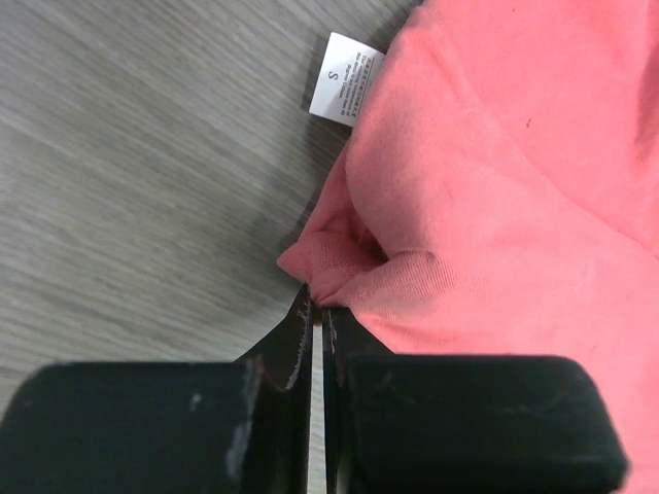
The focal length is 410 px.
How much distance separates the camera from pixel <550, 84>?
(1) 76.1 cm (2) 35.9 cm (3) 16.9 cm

(3)

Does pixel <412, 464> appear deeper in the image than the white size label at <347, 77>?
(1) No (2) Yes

(1)

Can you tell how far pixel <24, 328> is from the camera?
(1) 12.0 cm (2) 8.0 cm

(1)

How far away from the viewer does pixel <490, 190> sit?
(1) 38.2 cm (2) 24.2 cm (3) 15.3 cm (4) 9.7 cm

(3)

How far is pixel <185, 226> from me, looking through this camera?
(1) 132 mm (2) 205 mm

(1)

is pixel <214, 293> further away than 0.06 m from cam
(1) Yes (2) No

(1)

